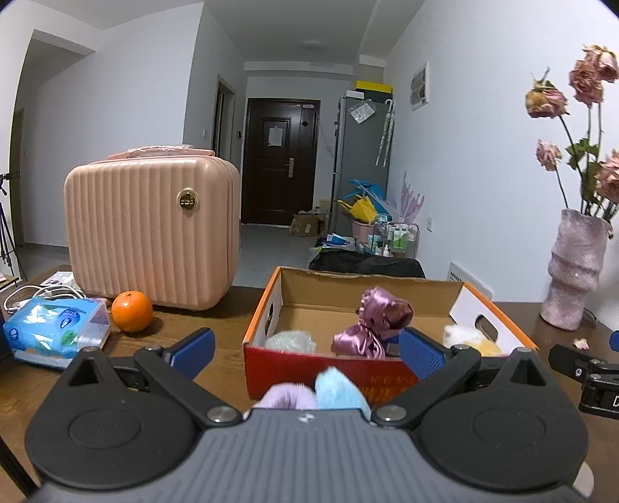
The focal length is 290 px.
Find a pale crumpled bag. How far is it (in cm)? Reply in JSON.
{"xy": [290, 341], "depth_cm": 28.0}
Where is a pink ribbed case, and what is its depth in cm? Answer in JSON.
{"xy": [151, 232], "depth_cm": 37.1}
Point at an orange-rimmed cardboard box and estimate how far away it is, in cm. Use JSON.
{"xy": [387, 372], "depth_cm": 24.5}
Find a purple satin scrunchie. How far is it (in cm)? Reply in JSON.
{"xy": [371, 321], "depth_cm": 32.8}
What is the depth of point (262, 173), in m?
4.51
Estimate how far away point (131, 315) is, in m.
0.33
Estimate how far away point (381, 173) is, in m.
2.82
